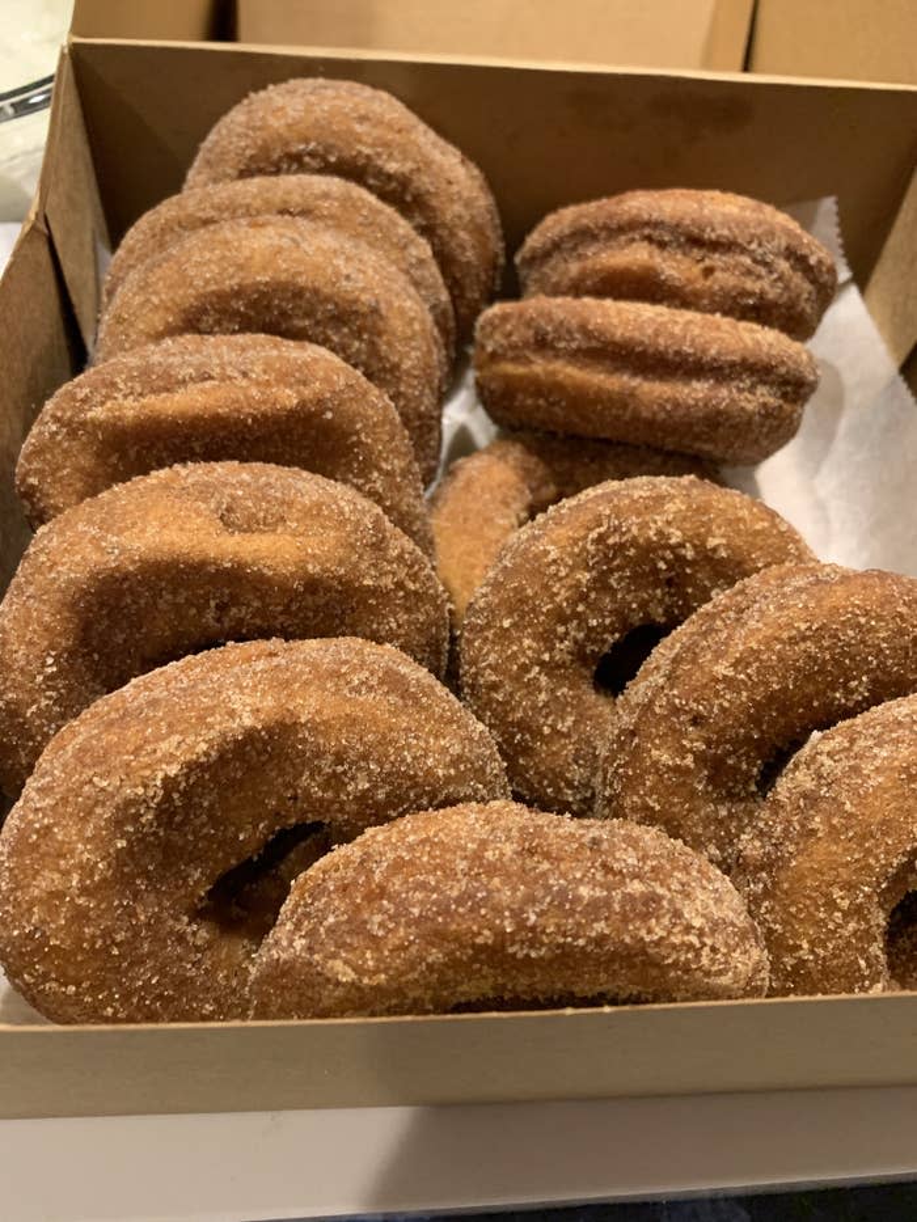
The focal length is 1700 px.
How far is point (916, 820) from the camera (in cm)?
31.1
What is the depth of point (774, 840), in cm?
32.7
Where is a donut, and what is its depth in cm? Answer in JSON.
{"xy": [503, 920], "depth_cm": 28.0}
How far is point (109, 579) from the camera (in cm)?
34.0
